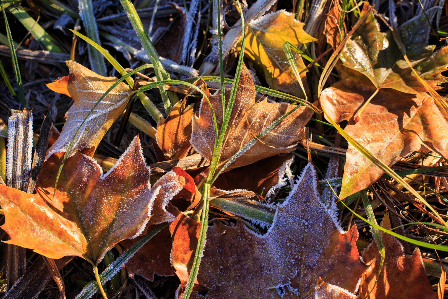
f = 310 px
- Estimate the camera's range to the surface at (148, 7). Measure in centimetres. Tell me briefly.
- Approximately 32.5 centimeters.
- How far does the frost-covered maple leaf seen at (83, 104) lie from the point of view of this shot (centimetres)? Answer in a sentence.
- The depth is 22.7 centimeters.
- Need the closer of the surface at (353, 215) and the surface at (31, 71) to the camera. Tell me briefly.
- The surface at (353, 215), I think.
